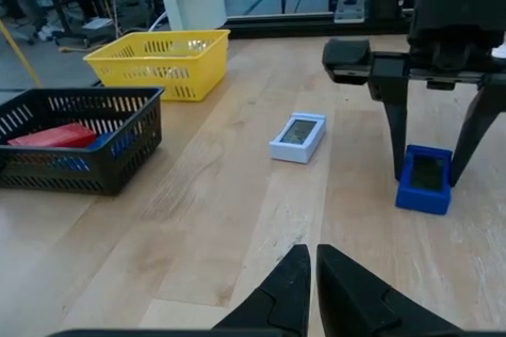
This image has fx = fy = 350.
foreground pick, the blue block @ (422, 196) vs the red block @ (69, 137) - the blue block
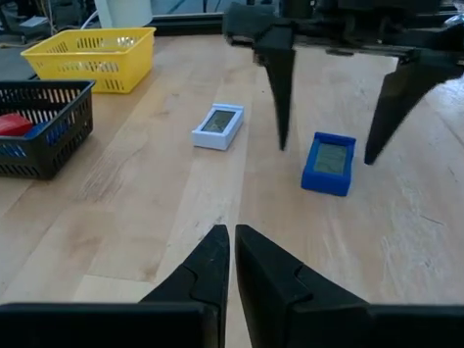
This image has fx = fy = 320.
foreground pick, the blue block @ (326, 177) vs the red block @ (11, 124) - the blue block
